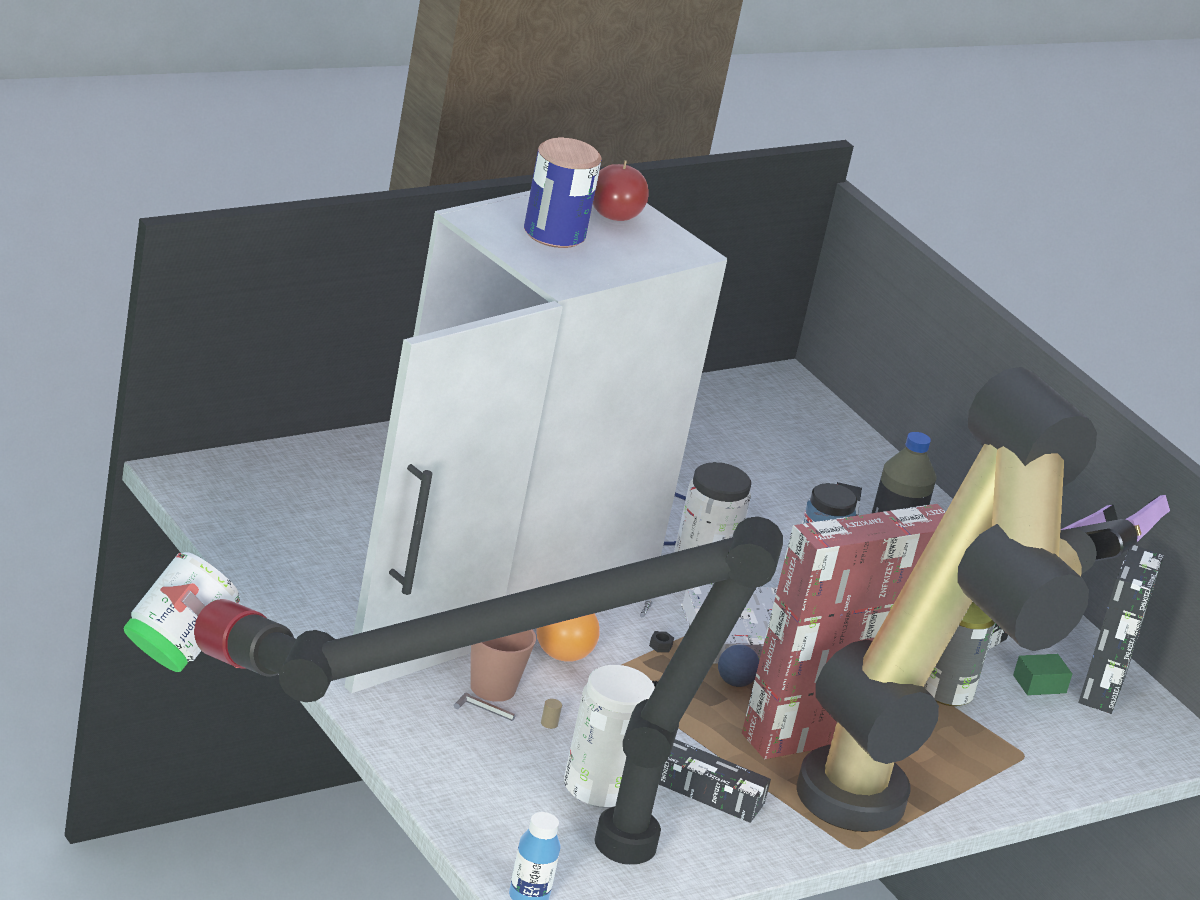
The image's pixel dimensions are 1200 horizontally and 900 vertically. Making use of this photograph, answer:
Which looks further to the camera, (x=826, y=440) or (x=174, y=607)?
(x=826, y=440)

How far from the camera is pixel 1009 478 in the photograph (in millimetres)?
3598

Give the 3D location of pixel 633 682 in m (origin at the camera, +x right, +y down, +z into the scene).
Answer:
(0.037, 0.259, 3.698)

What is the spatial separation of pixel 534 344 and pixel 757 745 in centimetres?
55.0

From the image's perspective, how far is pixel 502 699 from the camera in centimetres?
387.7

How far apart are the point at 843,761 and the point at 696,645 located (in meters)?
0.34

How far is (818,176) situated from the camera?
4.56 m

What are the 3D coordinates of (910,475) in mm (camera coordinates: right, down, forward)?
(397, 33, 4241)

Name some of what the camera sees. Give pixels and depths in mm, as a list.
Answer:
- cup [500,665]: 3840 mm
- jar [603,733]: 3679 mm

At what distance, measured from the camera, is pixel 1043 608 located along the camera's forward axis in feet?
11.58

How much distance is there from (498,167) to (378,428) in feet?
2.19

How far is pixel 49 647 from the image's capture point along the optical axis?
15.941 ft

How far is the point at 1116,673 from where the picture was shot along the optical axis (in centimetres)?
406.0

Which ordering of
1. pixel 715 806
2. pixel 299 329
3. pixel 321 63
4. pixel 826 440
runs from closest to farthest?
pixel 715 806
pixel 299 329
pixel 826 440
pixel 321 63

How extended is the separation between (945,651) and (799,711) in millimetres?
244

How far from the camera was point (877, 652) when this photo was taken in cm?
372.4

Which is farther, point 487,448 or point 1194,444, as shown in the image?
point 1194,444

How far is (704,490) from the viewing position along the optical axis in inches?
161.18
